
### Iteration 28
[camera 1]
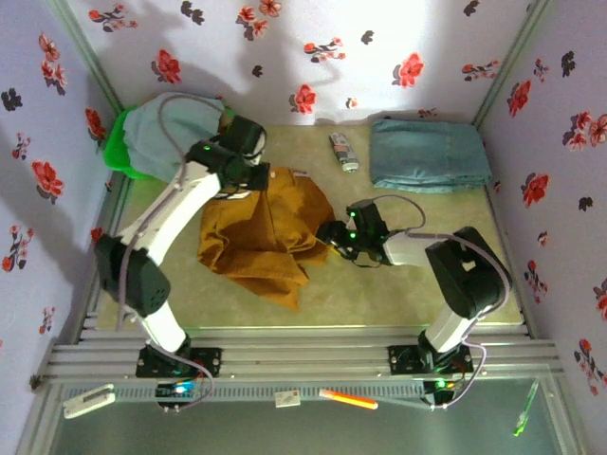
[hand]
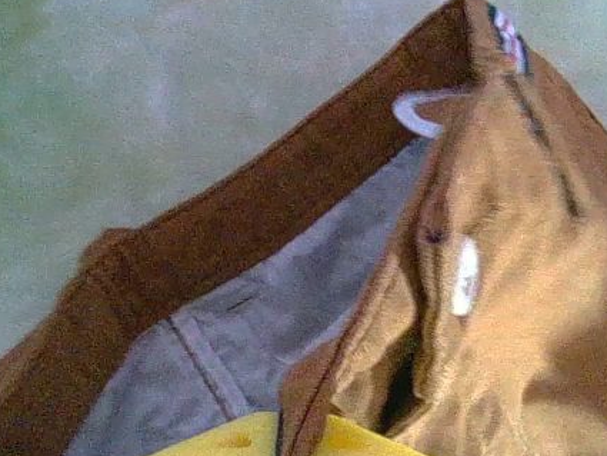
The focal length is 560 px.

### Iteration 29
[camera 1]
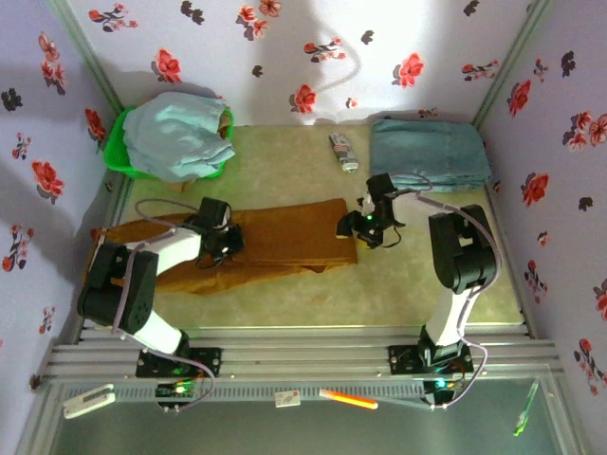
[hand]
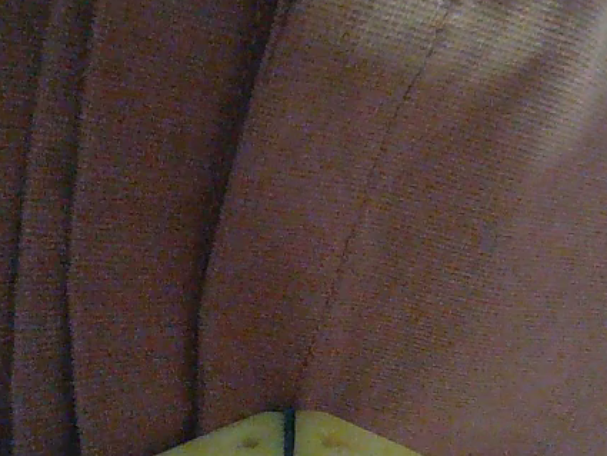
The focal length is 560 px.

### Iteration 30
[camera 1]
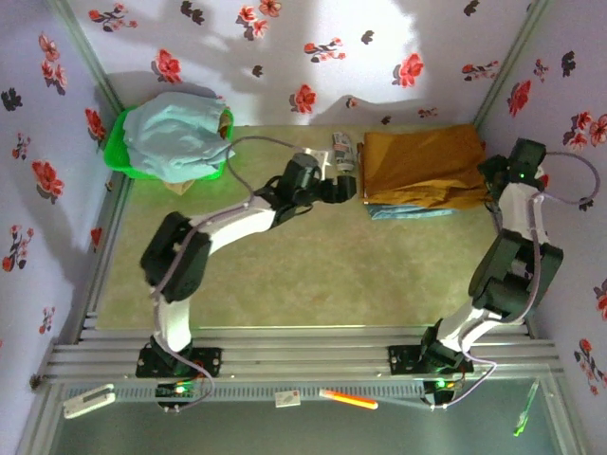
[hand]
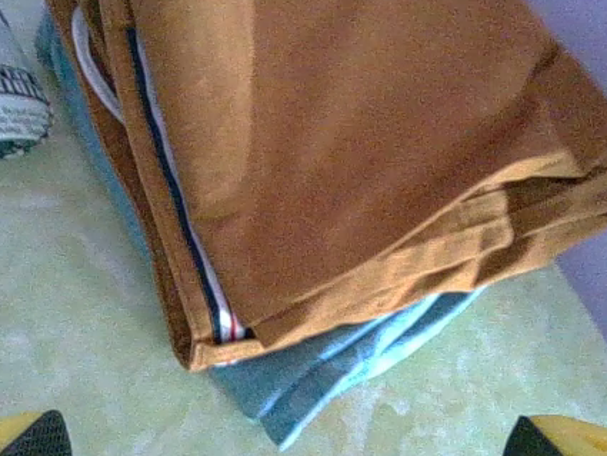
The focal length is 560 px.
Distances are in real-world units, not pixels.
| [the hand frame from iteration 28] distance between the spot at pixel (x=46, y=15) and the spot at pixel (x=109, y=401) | 214 millimeters |
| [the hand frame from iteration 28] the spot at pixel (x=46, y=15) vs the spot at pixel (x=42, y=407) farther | the spot at pixel (x=46, y=15) |
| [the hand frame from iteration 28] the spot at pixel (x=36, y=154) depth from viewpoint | 301 millimeters |
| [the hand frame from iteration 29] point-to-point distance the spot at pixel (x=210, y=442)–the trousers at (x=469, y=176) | 55 millimeters |
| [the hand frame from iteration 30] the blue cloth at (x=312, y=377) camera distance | 262 millimeters |
